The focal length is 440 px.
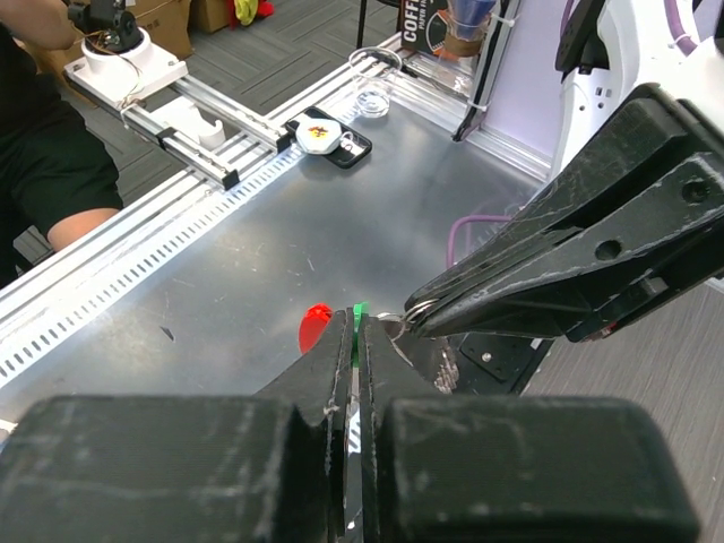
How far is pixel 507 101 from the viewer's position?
746 millimetres

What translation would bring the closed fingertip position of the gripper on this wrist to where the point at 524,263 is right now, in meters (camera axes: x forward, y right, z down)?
(0.028, 0.067, -0.021)

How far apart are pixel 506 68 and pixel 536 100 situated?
7.1 cm

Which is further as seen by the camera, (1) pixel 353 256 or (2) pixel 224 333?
(1) pixel 353 256

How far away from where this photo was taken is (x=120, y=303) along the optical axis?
0.580 m

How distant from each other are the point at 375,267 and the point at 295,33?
86.28 inches

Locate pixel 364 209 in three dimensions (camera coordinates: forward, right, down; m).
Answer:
(0.686, 0.002, -0.094)

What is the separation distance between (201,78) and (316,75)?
0.547 m

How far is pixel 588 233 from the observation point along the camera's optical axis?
0.168 m

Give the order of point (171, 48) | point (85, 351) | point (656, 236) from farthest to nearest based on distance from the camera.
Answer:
point (171, 48) → point (85, 351) → point (656, 236)

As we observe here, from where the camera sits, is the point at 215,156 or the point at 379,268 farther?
the point at 215,156

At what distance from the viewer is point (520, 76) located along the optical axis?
70.4 centimetres

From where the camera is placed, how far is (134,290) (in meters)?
0.592

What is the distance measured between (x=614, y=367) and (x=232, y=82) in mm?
2083

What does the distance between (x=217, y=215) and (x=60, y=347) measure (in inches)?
10.54

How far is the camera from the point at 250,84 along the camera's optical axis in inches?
82.72

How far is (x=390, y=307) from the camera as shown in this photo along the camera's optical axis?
0.594 meters

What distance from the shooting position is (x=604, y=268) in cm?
18.6

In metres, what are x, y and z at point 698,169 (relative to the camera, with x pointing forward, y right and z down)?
(0.146, 0.112, -0.034)

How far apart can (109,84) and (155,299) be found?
1.362 ft

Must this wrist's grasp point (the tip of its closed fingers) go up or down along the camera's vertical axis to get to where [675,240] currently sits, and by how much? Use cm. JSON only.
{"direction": "up", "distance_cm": 2.9}

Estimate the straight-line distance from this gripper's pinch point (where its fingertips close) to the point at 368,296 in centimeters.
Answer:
45.2

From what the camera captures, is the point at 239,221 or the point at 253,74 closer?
the point at 239,221

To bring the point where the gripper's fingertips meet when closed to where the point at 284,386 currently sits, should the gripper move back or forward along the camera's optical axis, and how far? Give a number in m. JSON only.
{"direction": "back", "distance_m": 0.065}

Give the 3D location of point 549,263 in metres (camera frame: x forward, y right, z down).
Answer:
(0.172, 0.072, -0.003)

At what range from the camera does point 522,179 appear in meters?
0.742

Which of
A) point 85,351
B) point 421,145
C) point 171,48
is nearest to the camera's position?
point 85,351
